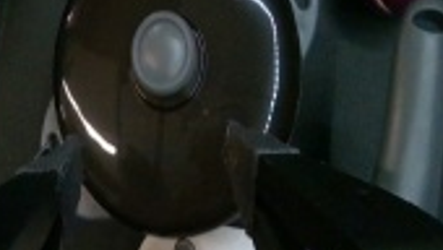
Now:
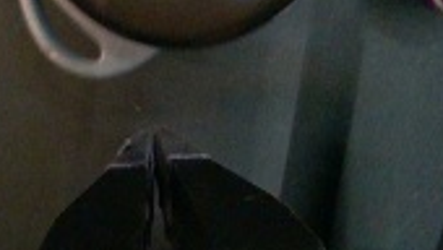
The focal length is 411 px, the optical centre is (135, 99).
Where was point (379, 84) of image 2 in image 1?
[351, 80]
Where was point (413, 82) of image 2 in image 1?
[377, 77]
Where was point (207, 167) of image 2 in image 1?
on the gripper
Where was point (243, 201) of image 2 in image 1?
on the gripper
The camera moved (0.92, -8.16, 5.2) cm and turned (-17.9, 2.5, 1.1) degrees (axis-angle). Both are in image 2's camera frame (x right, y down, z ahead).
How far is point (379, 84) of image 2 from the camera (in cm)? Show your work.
Same point in image 1: (351, 80)
Lens distortion: small
Corrected for the turn = (351, 80) rotated by (17.9, -2.5, -1.1) degrees = (340, -57)
Shift in y = -57 − 84 = -141 px
Pixels from centre = -57 − 99 = -156 px
Depth = (focal length × move down − pixels from centre × move ahead) / shift = (411 × (-8.16) − (-156) × 5.2) / (-141) = (-3353.76 − (-811.2)) / (-141) = -2542.56 / (-141) = 18.0 cm
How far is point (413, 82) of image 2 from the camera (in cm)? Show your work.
Same point in image 1: (377, 77)
Lens distortion: small, but non-square pixels can throw off triangulation
Depth ≈ 18.0 cm
